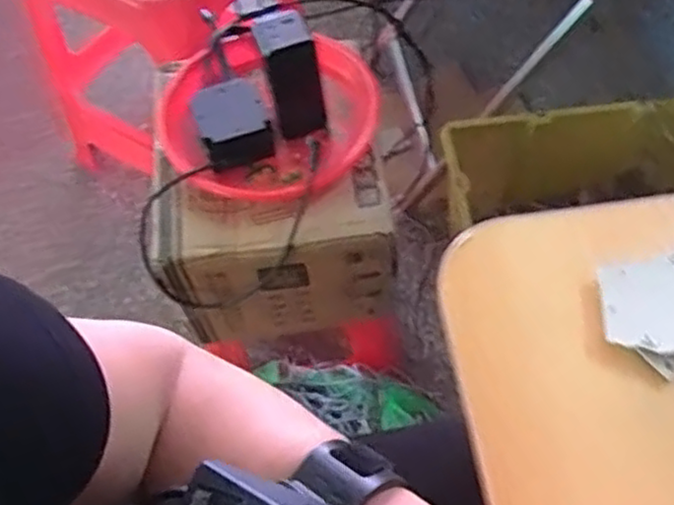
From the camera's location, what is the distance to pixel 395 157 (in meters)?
1.362

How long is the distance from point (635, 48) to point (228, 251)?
1.229 m

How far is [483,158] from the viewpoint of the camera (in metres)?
1.125

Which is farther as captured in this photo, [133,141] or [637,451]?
[133,141]

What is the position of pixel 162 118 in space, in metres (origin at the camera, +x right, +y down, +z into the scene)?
(-0.197, -0.151, 0.822)

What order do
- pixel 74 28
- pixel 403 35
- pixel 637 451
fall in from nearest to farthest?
pixel 637 451, pixel 74 28, pixel 403 35

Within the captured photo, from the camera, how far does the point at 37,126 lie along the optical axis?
4.709 feet

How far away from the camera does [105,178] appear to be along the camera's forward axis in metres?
1.410

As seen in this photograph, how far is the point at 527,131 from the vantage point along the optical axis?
110.4cm

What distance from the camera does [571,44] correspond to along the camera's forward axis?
5.313 feet

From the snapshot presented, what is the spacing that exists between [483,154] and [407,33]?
0.449m

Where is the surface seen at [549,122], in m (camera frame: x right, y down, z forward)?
(0.327, -0.200, 1.103)

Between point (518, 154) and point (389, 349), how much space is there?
1.227 ft

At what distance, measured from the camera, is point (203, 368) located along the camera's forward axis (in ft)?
1.158

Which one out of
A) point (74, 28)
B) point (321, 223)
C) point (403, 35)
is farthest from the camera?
point (403, 35)

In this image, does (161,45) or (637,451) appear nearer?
(637,451)

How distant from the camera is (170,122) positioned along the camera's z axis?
2.721 ft

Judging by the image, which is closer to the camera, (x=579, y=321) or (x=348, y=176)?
(x=579, y=321)

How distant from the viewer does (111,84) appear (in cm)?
146.3

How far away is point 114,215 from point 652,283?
1137 millimetres

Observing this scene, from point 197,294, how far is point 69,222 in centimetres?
73.7

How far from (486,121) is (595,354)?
75.8 centimetres

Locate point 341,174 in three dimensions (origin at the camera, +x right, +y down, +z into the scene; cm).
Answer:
(0.5, -8.1, 75.6)
